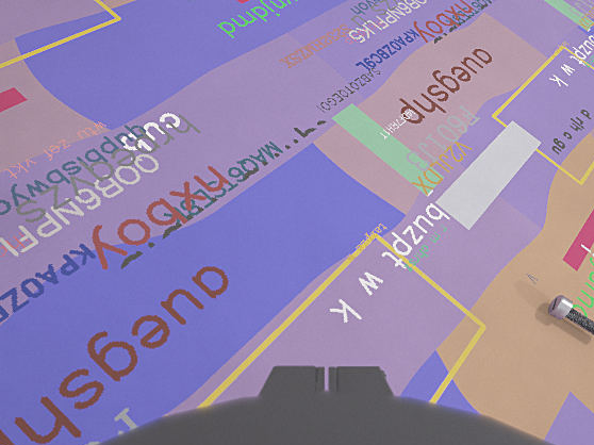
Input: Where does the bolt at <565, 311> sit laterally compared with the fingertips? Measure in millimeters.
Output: Best guess: 97 millimeters right.
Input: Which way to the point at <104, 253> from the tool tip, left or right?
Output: Left, judging by the image.
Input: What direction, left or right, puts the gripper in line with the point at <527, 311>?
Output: Right, judging by the image.
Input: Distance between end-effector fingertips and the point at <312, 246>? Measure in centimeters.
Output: I'd put it at 9 centimeters.
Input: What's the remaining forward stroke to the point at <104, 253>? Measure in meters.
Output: Roughly 0.07 meters ahead of the tips.
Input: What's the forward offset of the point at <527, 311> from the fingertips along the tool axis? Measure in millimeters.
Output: Roughly 93 millimeters.
